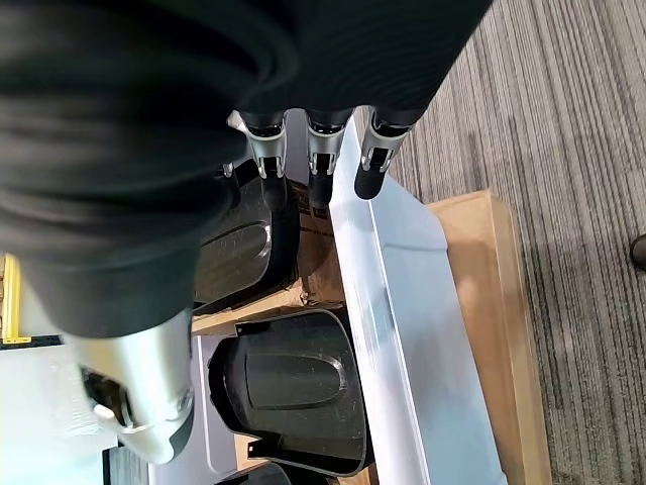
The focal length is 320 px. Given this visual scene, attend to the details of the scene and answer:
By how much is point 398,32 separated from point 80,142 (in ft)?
0.177

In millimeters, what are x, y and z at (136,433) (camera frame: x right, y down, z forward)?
(-49, 50, 91)

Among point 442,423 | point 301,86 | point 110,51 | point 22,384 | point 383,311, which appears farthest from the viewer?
point 22,384

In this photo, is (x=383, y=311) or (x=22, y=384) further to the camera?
(x=22, y=384)

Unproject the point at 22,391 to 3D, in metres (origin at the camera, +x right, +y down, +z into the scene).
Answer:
(-0.962, 0.449, 1.068)

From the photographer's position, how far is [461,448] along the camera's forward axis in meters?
0.180

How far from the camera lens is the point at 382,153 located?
0.384ft

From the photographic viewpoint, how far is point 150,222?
5.7 centimetres

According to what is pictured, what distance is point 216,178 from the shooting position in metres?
0.066

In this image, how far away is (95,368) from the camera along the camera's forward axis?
0.074 metres

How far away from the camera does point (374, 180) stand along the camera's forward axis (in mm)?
130

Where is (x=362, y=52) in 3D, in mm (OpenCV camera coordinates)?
(10, -37, 58)

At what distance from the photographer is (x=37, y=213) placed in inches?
1.99

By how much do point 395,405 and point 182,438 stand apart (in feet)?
0.244

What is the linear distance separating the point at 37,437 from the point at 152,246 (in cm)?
157.8

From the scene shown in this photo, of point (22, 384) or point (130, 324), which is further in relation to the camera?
point (22, 384)

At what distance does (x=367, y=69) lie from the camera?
0.203 ft

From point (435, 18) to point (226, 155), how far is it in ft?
0.143

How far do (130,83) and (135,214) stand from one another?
0.020 meters

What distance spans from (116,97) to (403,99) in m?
0.058

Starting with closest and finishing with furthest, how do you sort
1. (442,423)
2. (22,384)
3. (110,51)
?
(110,51) → (442,423) → (22,384)

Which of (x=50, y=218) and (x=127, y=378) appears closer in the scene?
(x=50, y=218)

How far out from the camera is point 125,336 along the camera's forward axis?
0.227 feet
